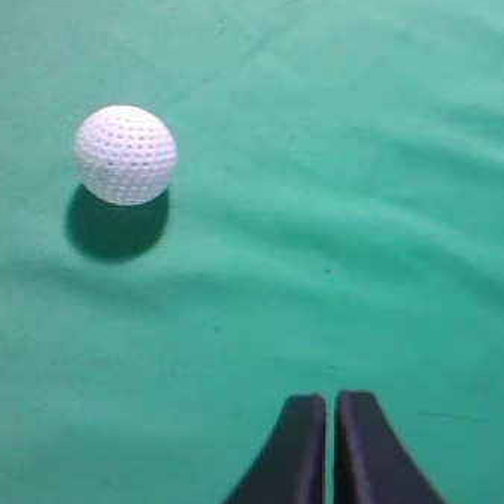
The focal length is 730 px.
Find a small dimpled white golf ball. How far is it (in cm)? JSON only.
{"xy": [124, 148], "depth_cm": 28.2}
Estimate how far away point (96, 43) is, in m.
0.340
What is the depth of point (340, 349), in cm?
30.4
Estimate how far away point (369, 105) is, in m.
0.347
